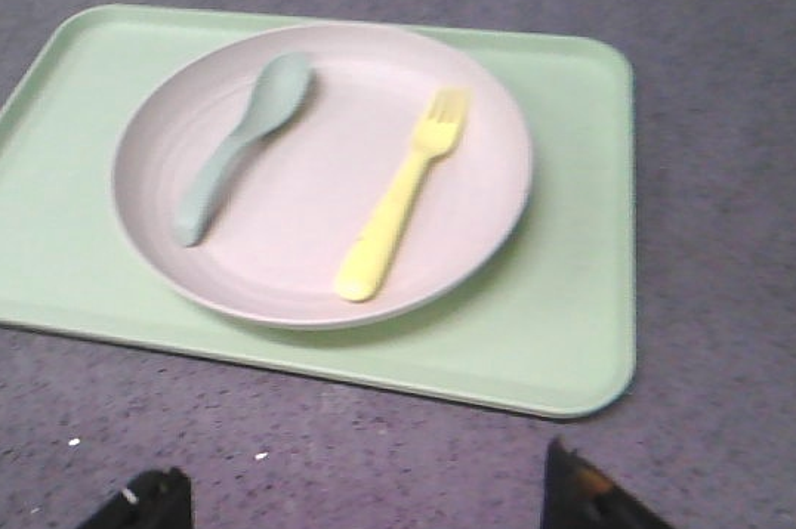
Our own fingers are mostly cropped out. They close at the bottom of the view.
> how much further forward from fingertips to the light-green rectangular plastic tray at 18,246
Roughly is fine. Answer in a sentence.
Depth-wise, along the approach, the light-green rectangular plastic tray at 18,246 lies in front of the fingers by 30 cm.
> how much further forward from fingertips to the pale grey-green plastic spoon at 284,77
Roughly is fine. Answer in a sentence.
Depth-wise, along the approach, the pale grey-green plastic spoon at 284,77 lies in front of the fingers by 37 cm.
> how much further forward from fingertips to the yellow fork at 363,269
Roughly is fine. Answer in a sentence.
Depth-wise, along the approach, the yellow fork at 363,269 lies in front of the fingers by 25 cm.
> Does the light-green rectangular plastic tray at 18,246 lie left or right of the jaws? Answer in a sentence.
With the gripper as reference, the light-green rectangular plastic tray at 18,246 sits to the left.
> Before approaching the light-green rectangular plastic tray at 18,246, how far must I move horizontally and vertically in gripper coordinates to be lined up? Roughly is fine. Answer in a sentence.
The in-plane displacement from the gripper axis to the light-green rectangular plastic tray at 18,246 amounts to 19 cm to the left and 3 cm down.
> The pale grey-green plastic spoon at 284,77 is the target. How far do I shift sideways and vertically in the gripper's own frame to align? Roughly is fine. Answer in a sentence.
The sideways and vertical offset from the gripper's axis to the pale grey-green plastic spoon at 284,77 is 4 cm to the left and 5 cm up.
